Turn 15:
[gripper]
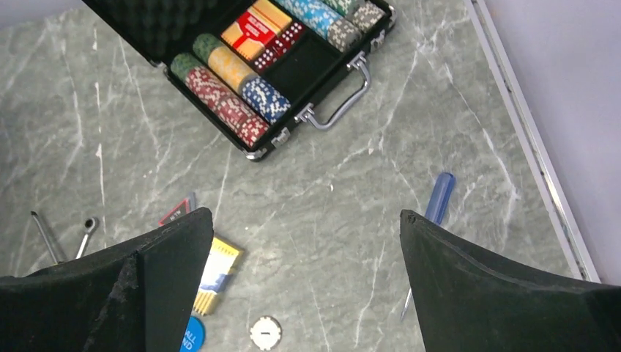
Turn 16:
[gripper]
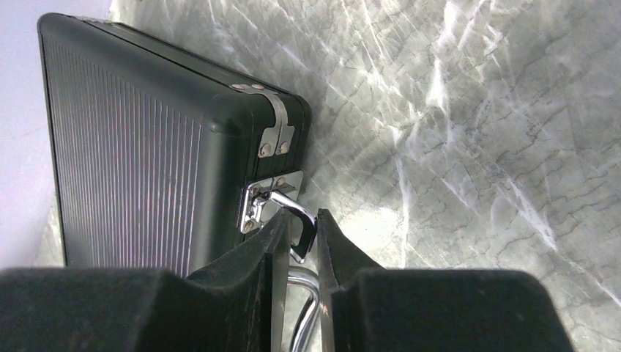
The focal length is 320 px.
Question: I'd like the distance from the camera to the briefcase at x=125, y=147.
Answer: 17.6 cm

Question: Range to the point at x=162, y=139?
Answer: 15.2 cm

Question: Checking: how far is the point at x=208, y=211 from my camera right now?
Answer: 14.5 cm

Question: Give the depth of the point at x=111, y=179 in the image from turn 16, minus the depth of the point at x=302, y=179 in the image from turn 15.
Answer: -24.9 cm

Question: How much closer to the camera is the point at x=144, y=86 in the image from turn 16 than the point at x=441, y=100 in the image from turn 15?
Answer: 29.5 cm

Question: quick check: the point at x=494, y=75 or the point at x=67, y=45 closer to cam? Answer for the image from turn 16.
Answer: The point at x=494, y=75

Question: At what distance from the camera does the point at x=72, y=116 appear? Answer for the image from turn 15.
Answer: 51.1 cm

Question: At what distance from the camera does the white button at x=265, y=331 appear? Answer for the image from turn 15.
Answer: 40.2 cm

